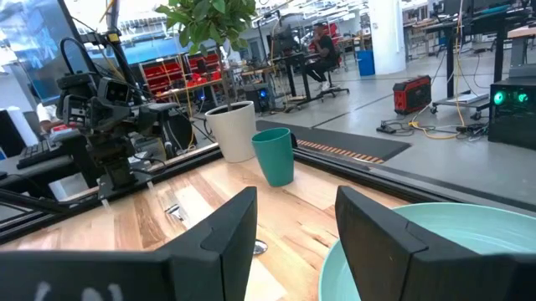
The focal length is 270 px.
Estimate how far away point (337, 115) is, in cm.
366.7
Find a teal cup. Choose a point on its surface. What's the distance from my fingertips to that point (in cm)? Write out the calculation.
Where the fingertips would meet: pixel (298, 198), depth ~ 10.9 cm
Teal cup: pixel (272, 143), depth ~ 50.4 cm
Forward = object depth - fingertip depth = 50.4 - 10.9 = 39.5 cm
Right of the fingertips ~ -0.9 cm
Down from the fingertips ~ -3.6 cm
Straight-line distance = sqrt(forward**2 + right**2 + down**2) = sqrt(39.5**2 + (-0.9)**2 + (-3.6)**2) = 39.7 cm
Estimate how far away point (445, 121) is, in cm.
279.9
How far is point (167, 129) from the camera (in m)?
0.635
